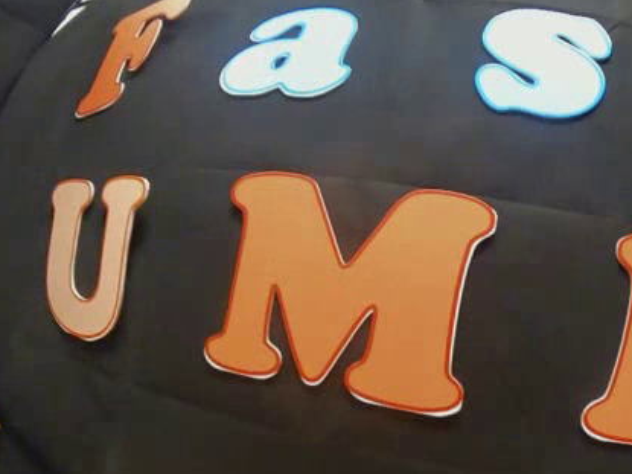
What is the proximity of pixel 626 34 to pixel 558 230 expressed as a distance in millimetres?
391

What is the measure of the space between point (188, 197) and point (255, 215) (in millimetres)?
133

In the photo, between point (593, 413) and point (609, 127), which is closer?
point (593, 413)

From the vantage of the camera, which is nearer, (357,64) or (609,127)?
(609,127)

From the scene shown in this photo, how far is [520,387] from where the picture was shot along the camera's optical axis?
528 millimetres

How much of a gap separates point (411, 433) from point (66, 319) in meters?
0.638

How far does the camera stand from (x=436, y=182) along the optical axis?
0.621 metres

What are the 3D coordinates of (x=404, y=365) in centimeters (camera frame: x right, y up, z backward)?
(10.7, -17.8, -57.8)

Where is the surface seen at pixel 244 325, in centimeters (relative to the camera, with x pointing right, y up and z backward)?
(-10.1, -13.3, -66.5)

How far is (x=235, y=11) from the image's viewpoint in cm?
86.5

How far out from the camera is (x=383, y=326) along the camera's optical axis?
596 millimetres

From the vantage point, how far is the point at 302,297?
64.2cm

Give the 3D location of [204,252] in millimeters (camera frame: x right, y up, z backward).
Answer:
(-165, -20, -715)

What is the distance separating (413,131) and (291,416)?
46.8cm

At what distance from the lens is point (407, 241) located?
61.0 cm

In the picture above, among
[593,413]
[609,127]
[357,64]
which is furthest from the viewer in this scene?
[357,64]

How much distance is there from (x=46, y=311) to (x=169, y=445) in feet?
1.249

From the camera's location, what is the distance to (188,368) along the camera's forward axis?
2.262ft

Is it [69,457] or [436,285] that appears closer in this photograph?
[436,285]

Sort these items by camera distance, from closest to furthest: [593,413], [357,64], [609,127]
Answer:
[593,413] < [609,127] < [357,64]

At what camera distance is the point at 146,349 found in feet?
2.364

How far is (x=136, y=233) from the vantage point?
770 millimetres

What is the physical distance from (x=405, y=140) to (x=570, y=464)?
53.1 cm
